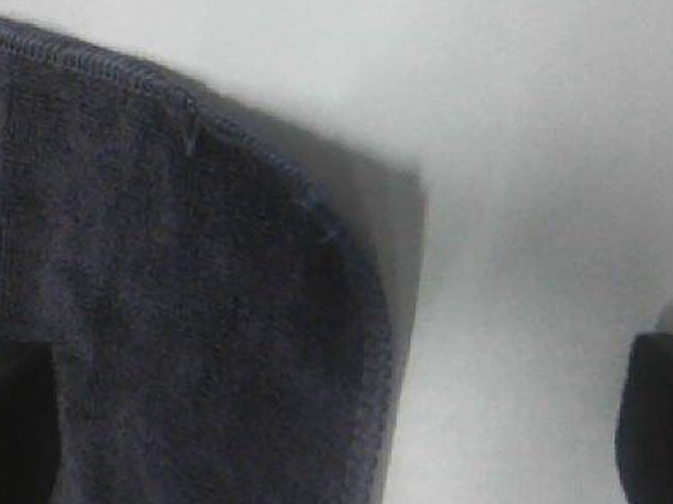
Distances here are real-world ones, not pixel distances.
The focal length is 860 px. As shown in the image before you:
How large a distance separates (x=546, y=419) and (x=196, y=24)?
90 mm

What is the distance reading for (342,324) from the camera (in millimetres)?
152

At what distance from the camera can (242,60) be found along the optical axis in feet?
0.489

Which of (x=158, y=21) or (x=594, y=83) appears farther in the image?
(x=158, y=21)

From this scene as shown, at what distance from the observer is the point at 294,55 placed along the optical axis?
0.143 metres

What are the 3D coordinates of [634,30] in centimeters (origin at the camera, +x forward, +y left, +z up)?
(11.3, -4.0, 3.0)

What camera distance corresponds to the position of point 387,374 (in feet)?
0.492

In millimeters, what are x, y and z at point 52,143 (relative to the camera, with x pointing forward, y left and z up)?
(179, 59, 23)

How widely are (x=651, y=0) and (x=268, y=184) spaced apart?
0.232 ft

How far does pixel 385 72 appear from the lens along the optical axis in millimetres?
135

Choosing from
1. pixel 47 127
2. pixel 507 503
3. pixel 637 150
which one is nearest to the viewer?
pixel 637 150

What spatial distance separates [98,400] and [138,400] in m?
0.012

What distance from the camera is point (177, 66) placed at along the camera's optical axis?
0.158m

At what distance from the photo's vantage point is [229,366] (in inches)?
6.65

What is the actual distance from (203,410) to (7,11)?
0.305 ft

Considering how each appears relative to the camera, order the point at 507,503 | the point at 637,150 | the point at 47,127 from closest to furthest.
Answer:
the point at 637,150, the point at 507,503, the point at 47,127

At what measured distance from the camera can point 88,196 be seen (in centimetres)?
17.7

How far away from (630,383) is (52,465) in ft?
0.262

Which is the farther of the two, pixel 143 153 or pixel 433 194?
pixel 143 153

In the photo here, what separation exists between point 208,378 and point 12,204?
0.197 feet

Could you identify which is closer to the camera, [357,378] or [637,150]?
[637,150]

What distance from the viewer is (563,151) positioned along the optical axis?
0.402 ft

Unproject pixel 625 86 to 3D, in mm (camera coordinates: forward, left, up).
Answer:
(115, -39, 22)
